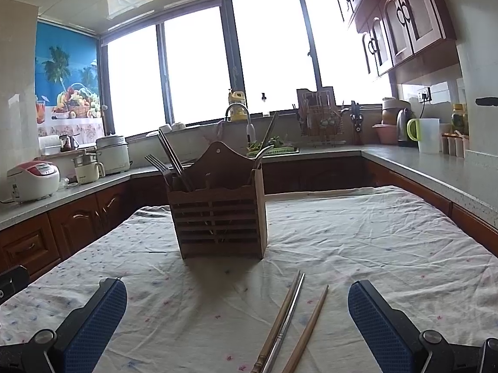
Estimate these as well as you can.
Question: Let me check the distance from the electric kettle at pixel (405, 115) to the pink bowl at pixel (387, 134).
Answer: 10.2 inches

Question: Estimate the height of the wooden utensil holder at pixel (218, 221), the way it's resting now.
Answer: 4.2 inches

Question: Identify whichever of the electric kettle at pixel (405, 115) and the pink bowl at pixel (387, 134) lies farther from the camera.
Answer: The pink bowl

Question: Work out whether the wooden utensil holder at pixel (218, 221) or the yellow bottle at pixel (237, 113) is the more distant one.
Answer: The yellow bottle

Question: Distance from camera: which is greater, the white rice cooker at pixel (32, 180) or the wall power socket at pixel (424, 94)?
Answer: The wall power socket

